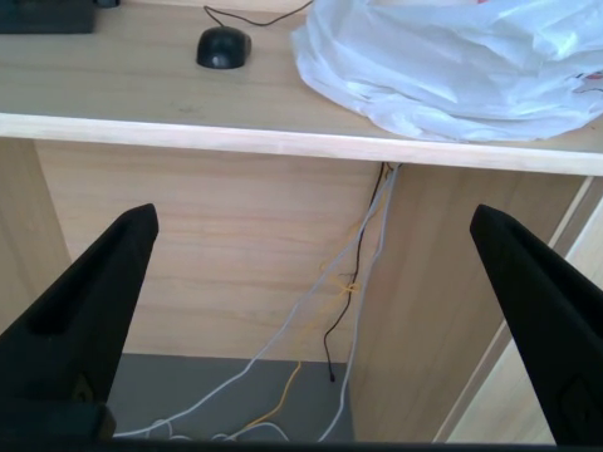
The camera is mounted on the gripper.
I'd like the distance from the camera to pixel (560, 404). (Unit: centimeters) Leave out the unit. 8.9
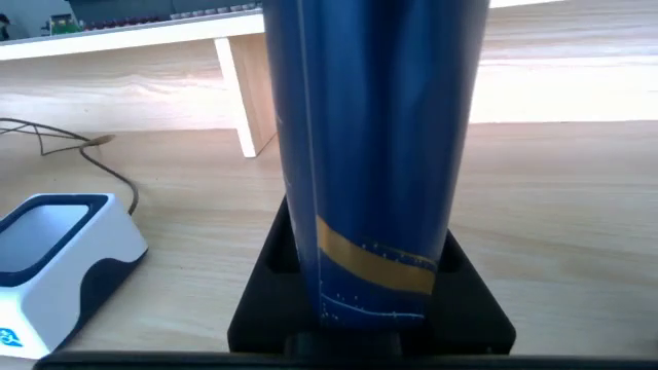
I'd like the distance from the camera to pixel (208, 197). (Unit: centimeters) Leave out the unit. 35.2
